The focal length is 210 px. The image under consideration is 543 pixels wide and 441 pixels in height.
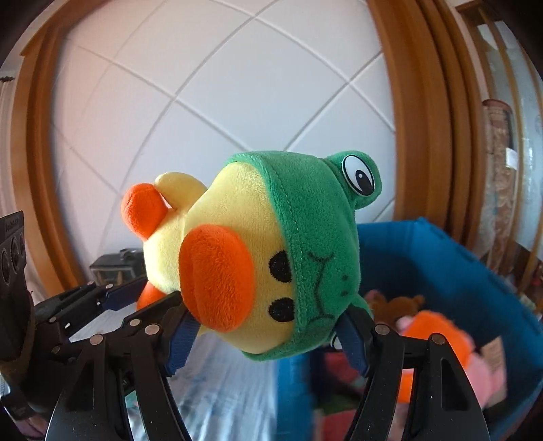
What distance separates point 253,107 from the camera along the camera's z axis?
531mm

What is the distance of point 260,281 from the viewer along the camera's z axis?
0.080m

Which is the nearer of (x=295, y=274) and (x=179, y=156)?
(x=295, y=274)

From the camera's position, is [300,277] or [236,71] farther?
[236,71]

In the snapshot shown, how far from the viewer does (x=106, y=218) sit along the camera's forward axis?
2.176 ft

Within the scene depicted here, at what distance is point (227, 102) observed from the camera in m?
0.523

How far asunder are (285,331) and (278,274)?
28 mm

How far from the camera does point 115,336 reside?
6.5 centimetres

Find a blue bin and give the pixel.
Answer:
(441, 271)

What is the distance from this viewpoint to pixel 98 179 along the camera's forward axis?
592mm

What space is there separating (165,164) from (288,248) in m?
0.672

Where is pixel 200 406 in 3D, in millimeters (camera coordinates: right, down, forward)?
(-162, 416, 353)

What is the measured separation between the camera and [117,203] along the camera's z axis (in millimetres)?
644

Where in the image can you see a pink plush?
(485, 373)

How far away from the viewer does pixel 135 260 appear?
2.255 feet

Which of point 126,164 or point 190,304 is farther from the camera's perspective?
point 126,164

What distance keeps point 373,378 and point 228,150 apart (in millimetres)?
637

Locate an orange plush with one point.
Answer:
(440, 321)

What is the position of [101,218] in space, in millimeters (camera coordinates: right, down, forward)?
(-690, -63, 660)

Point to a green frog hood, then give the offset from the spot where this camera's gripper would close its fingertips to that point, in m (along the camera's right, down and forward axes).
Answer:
(312, 237), offset (0.016, -0.035, -0.051)

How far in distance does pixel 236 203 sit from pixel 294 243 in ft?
0.092
